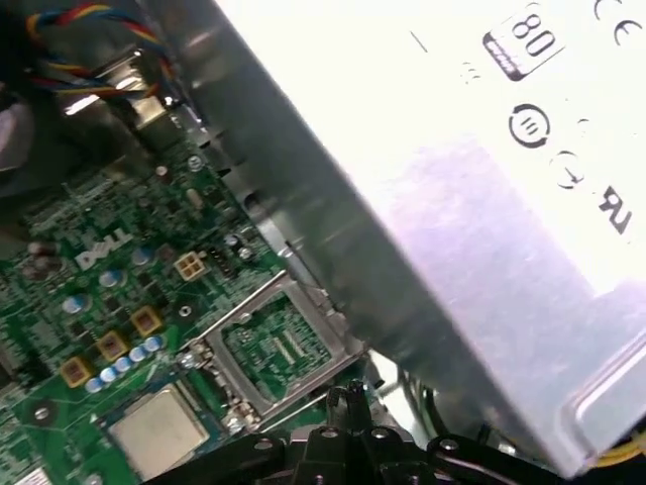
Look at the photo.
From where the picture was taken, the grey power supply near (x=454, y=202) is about 5.5 centimetres away.
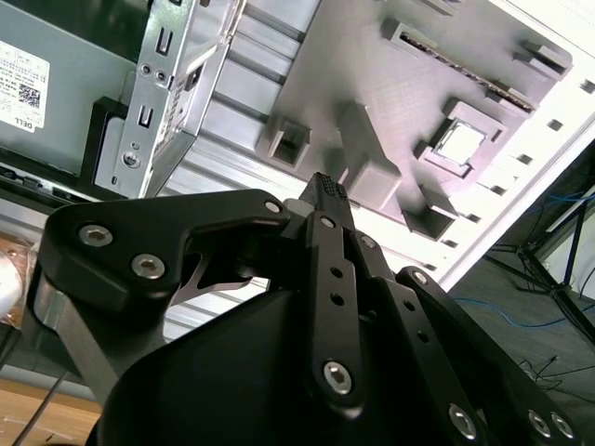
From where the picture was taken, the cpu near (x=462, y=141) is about 34.5 centimetres away.
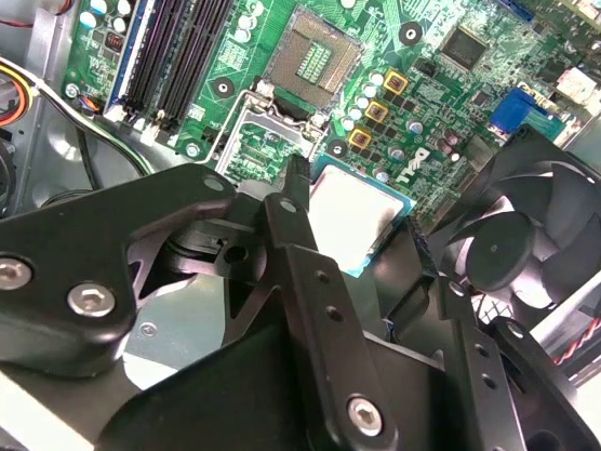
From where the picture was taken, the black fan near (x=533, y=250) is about 16.3 centimetres away.
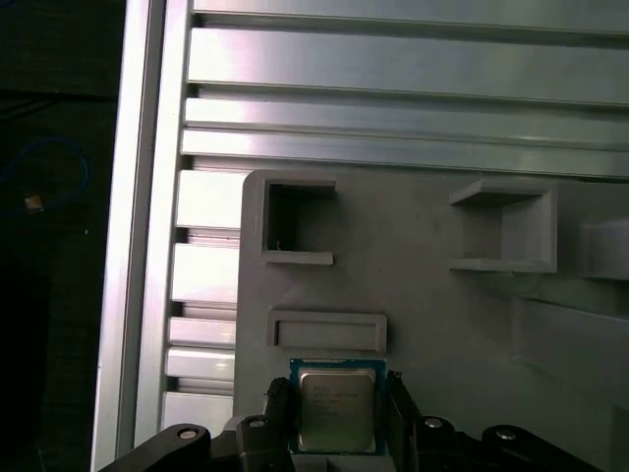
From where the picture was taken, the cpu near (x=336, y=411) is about 14.5 centimetres away.
